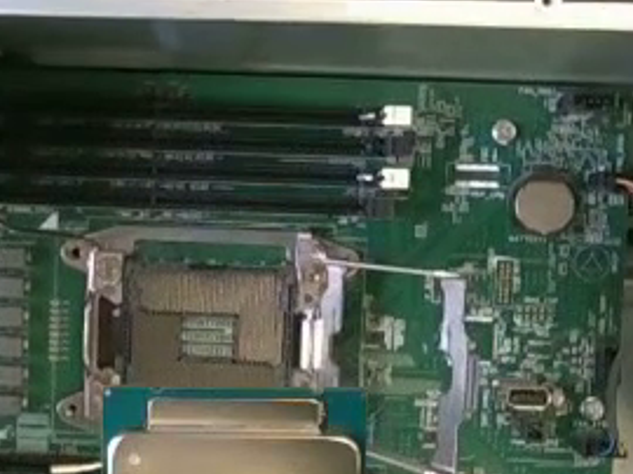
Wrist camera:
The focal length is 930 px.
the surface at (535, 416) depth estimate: 0.337 m.
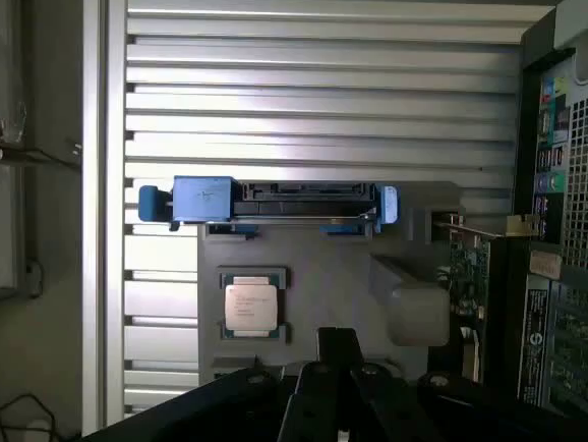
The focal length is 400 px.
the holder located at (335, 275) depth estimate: 0.331 m.
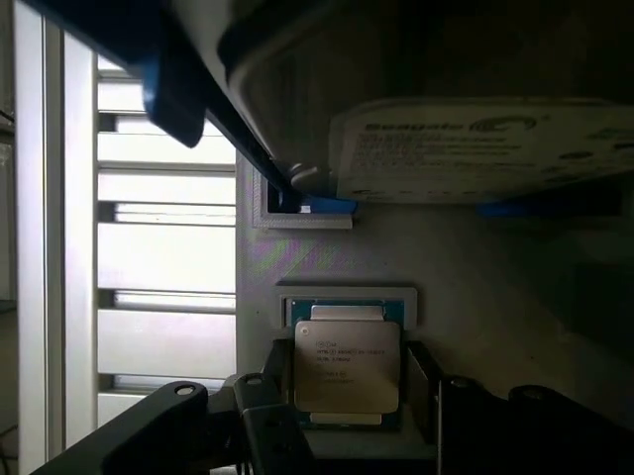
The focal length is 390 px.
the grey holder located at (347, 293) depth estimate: 0.157 m.
